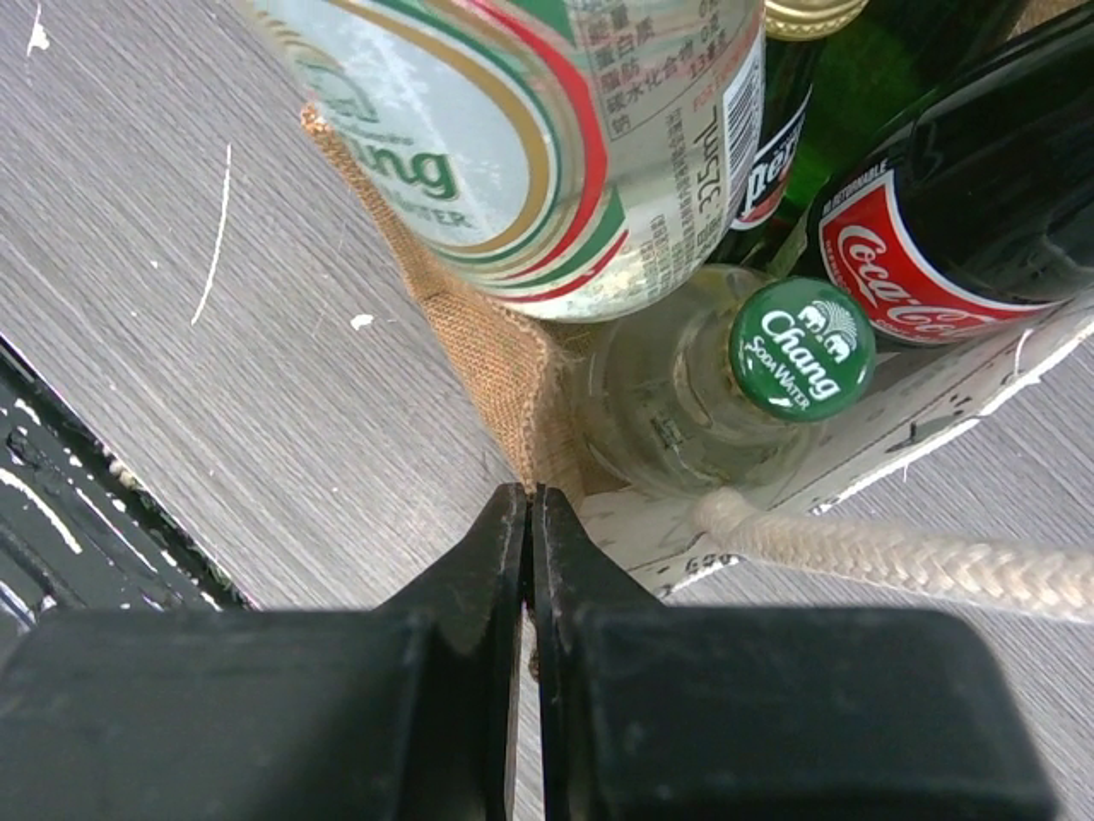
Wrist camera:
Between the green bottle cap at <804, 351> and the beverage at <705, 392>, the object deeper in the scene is the beverage.
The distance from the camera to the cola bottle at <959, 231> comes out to 14.5cm.
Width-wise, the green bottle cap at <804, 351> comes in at 2.6cm.
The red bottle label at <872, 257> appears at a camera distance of 16.6cm.
